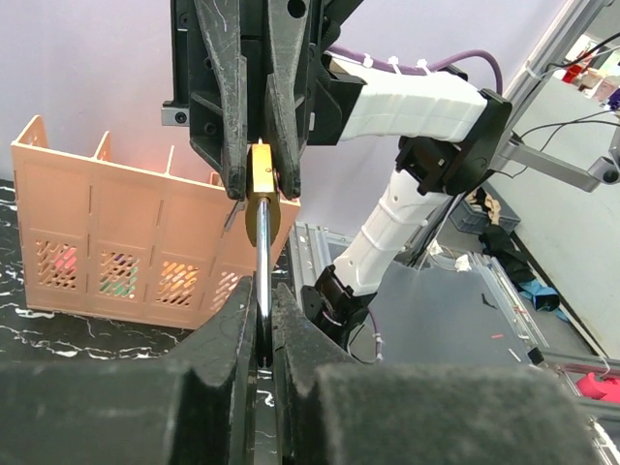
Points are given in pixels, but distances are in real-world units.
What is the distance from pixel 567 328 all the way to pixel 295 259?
87.26 inches

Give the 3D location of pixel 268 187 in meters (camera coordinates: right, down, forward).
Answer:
(-0.014, -0.015, 0.142)

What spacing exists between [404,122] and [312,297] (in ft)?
1.34

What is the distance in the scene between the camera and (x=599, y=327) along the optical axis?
7.702ft

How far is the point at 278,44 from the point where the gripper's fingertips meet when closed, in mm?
95

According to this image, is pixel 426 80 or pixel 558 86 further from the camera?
pixel 558 86

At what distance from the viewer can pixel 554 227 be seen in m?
2.70

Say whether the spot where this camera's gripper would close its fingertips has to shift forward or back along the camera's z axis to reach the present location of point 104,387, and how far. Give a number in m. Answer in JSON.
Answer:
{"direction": "back", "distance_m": 0.117}

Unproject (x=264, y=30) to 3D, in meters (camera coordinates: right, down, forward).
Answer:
(-0.019, -0.083, 0.171)

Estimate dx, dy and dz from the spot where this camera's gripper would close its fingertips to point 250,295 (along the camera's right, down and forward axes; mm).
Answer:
(-1, -1, -26)

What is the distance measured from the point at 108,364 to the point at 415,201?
0.53 meters

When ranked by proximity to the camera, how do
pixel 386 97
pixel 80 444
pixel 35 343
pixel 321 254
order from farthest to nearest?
pixel 321 254, pixel 35 343, pixel 386 97, pixel 80 444

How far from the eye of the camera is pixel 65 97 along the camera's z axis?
2.276 feet

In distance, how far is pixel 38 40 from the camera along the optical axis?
0.63 meters

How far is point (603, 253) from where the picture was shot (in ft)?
7.89

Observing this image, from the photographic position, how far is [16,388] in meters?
0.03

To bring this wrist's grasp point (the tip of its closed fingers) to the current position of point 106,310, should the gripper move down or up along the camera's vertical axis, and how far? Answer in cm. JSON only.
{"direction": "down", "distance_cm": 9.7}

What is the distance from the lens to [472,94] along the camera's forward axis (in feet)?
1.43

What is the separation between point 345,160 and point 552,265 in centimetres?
230.6

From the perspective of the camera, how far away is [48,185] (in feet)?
1.46

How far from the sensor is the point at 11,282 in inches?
23.08

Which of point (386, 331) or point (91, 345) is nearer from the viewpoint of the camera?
point (91, 345)

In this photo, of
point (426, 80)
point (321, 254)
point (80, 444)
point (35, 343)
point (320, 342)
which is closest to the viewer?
point (80, 444)

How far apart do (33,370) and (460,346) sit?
0.90m

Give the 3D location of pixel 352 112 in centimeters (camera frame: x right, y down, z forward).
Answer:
(3.4, -9.9, 35.3)

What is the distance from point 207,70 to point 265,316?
5.12 inches

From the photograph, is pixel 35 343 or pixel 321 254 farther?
pixel 321 254
